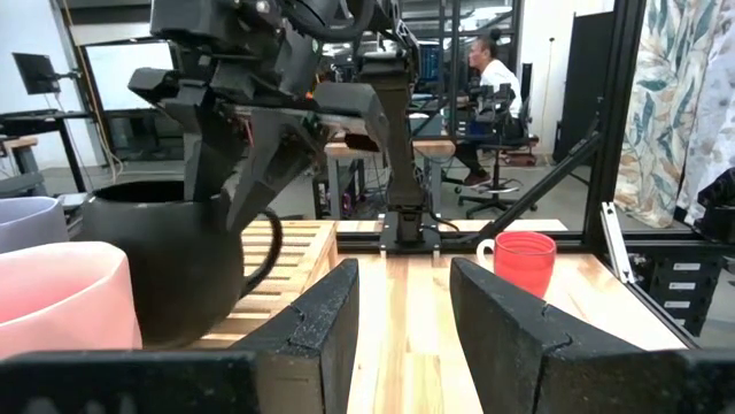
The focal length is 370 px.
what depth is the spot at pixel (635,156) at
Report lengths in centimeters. 370.0
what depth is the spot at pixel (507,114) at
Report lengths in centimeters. 254.2
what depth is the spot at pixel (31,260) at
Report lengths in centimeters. 19.6
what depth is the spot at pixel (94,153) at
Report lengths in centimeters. 454.9
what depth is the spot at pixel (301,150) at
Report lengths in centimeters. 25.5
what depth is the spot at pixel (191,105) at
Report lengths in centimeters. 24.8
